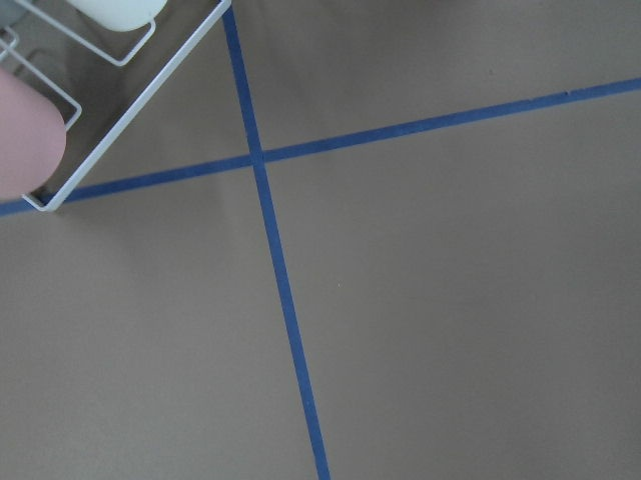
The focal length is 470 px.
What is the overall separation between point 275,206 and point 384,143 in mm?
103

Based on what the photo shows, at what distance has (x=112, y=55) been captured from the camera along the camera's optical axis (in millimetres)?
372

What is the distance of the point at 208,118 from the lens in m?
0.379

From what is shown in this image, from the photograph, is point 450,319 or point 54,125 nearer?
point 54,125

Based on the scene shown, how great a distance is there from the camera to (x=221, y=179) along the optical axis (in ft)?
1.248

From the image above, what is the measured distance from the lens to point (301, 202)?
0.384 meters

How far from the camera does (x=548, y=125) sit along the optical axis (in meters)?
0.391

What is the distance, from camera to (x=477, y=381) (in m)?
0.394

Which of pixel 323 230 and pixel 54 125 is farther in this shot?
pixel 323 230

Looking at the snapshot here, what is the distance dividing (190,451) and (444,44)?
39.7cm

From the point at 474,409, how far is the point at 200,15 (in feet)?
1.303

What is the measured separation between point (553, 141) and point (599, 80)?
6.5 cm

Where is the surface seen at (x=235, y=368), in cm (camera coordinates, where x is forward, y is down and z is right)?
(38.5, 10.4, -7.0)

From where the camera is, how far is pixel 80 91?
0.373 metres

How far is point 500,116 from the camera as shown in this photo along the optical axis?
389 millimetres

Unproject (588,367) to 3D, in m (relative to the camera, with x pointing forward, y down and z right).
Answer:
(0.398, 0.107, 0.229)

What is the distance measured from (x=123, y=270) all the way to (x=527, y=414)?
14.14 inches

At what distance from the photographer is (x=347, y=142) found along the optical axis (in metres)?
0.384

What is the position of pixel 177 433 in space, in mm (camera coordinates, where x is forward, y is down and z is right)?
(384, 158, -118)

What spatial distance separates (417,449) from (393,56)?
33.0cm
